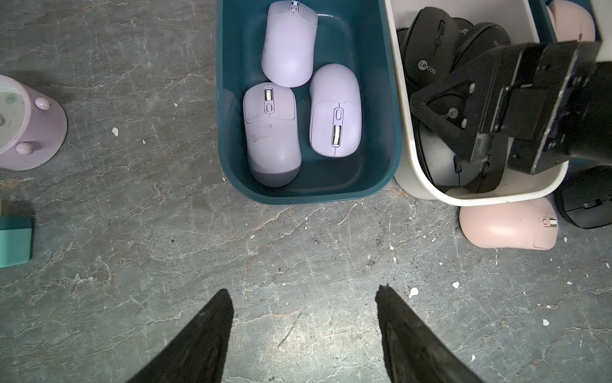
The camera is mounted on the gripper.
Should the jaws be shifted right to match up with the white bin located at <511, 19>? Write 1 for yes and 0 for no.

1

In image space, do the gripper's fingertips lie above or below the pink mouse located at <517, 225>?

below

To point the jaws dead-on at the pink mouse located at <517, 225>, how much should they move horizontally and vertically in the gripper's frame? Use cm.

22.2 centimetres right, then 5.0 centimetres down

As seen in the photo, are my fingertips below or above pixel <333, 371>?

above

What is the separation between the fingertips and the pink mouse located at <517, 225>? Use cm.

roughly 25.7 centimetres

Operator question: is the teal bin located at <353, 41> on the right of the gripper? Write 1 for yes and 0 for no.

1

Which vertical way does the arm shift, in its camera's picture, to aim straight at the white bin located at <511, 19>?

up

